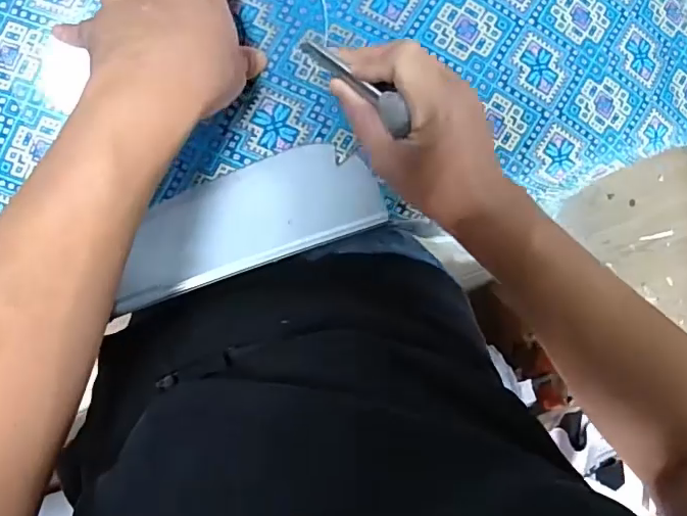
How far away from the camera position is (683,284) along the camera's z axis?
1642mm

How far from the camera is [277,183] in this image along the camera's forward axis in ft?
1.434

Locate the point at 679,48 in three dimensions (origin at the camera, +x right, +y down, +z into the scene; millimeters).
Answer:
(296, -196, 478)

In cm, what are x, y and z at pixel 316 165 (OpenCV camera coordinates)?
(-1.8, -6.5, 43.8)

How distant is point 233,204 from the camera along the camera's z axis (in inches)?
16.99

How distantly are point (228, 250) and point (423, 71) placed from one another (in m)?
0.185

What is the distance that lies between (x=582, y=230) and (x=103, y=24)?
1.391m

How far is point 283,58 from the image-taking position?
1.354 ft

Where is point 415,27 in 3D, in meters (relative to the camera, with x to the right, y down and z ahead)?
(0.053, -0.167, 0.430)

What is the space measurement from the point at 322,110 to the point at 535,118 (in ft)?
0.542

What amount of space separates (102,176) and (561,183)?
1.223 ft

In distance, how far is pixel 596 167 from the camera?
1.631 ft

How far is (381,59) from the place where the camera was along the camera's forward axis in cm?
35.3

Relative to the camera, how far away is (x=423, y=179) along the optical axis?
1.269 ft

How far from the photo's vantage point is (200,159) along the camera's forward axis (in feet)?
1.376

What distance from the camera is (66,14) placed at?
0.370 m
